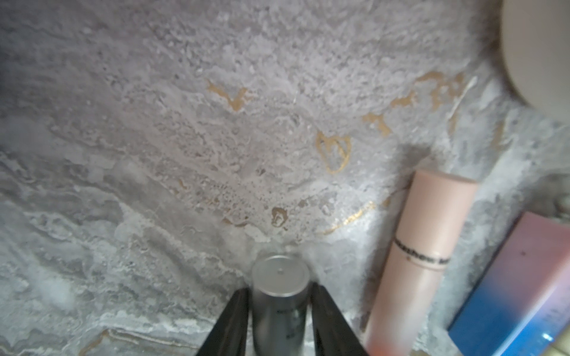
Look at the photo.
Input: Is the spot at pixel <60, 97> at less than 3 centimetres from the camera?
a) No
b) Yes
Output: a
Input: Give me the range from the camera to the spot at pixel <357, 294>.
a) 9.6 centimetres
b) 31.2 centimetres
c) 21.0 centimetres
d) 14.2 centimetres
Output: a
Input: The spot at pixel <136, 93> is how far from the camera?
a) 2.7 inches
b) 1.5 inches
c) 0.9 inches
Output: a
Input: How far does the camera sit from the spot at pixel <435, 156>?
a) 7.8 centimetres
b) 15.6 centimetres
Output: a
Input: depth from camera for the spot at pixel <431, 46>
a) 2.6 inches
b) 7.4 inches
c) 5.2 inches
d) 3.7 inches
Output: a
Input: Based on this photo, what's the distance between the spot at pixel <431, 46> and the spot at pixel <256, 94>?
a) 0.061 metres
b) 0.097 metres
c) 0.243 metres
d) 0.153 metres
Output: a
